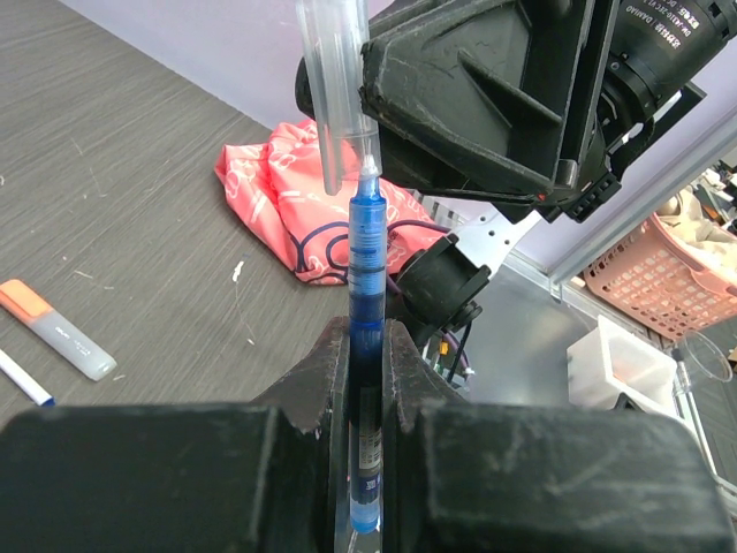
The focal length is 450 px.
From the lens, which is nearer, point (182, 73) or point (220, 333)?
point (220, 333)

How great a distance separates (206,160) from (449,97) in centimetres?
55.3

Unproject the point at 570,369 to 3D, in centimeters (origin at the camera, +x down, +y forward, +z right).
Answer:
(13.3, 65.7, 29.6)

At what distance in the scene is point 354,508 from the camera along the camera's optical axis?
0.14 m

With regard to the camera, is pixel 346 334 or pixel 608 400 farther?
pixel 608 400

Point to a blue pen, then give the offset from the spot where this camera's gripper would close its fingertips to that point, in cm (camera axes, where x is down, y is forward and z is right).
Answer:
(366,254), offset (-2.3, -3.8, 0.2)

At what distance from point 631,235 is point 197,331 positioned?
0.69 m

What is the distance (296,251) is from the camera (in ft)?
1.71

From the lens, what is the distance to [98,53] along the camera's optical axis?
638 mm

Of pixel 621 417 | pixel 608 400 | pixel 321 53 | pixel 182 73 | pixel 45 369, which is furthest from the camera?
pixel 182 73

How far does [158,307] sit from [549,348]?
1.777 ft

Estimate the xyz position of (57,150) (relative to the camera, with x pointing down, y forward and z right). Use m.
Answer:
(-0.145, 0.504, -0.352)

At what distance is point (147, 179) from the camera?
53.8 cm

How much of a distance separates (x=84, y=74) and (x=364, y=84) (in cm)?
67.1

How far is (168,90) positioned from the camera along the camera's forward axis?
2.155 ft

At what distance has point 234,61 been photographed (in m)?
0.70

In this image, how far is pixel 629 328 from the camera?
81.3 centimetres

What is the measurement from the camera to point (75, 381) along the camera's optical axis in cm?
37.1
